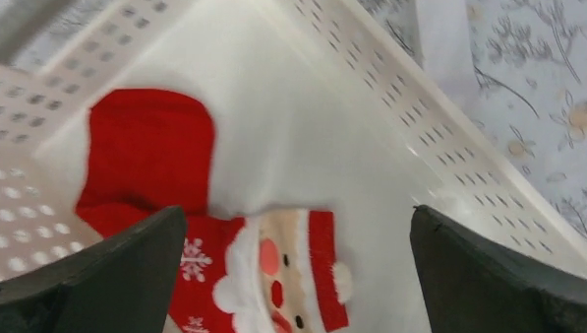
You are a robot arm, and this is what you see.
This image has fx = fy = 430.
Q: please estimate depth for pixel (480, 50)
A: 26 cm
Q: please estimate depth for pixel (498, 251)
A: 10 cm
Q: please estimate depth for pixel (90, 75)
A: 26 cm
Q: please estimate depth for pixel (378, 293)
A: 26 cm
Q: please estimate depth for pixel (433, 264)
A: 12 cm
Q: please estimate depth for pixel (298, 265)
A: 26 cm
